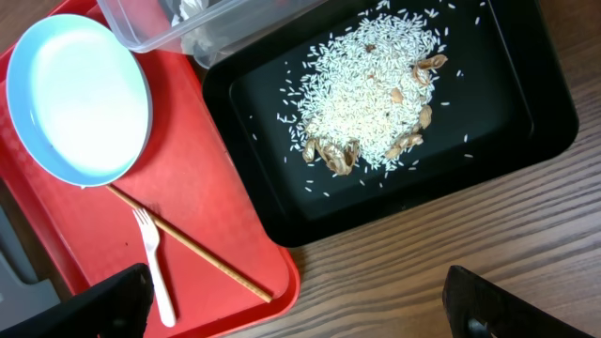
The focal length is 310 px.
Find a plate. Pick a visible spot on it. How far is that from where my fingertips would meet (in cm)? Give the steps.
Where the fingertips would meet: at (296, 280), depth ≈ 9.5 cm
Plate: at (78, 92), depth ≈ 34.8 cm
Forward = object depth - fingertip depth = 34.8 - 9.5 = 25.3 cm
Right of the fingertips ≈ -25.3 cm
Down from the fingertips ≈ -12.2 cm
Distance = √(forward² + right² + down²) = √(25.3² + (-25.3)² + (-12.2)²) = 37.8 cm
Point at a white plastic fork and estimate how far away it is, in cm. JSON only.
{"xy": [148, 230], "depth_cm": 36.1}
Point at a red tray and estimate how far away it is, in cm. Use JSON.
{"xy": [182, 179], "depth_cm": 34.6}
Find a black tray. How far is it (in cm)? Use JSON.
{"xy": [510, 108], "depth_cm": 26.6}
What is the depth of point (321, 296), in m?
0.34
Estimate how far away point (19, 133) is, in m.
0.35
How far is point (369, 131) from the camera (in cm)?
29.1
